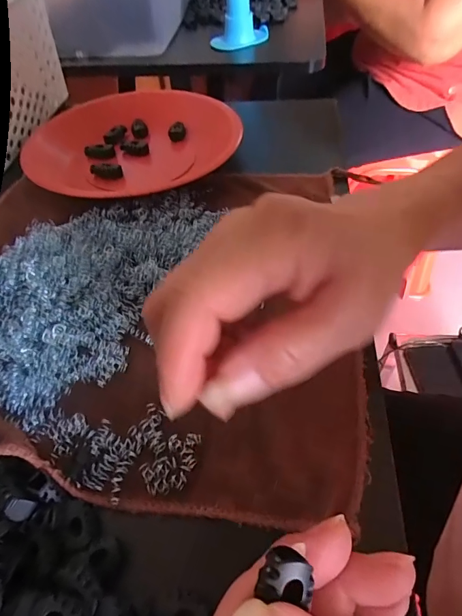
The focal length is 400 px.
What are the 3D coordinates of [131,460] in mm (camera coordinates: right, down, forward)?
(-50, 77, 201)

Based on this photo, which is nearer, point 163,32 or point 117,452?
point 117,452

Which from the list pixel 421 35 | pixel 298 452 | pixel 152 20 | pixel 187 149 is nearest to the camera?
pixel 298 452

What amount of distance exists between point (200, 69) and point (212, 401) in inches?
21.75

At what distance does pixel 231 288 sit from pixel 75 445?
0.132 metres

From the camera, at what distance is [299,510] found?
18.6 cm

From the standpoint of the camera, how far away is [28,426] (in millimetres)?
215

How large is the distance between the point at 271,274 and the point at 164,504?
127mm

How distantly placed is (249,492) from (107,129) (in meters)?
0.374

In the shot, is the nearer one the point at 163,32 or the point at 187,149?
the point at 187,149

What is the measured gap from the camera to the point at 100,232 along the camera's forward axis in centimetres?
29.1

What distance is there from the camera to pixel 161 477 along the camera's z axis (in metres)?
0.195

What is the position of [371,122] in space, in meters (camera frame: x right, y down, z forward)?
(0.284, -0.375, 0.810)

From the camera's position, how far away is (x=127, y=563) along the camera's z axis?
17.5 cm

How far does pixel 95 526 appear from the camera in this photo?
18.6 centimetres

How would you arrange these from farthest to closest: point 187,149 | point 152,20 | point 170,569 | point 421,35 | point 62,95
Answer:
point 421,35
point 152,20
point 62,95
point 187,149
point 170,569

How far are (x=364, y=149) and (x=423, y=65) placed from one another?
0.171 m

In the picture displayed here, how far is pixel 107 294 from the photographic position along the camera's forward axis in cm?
26.1

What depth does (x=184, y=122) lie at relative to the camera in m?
0.414

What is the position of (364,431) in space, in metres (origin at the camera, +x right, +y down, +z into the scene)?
(0.070, 0.065, 0.210)

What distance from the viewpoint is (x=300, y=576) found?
0.367 feet

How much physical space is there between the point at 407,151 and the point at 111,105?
0.667m

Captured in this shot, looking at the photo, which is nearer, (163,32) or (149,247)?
(149,247)
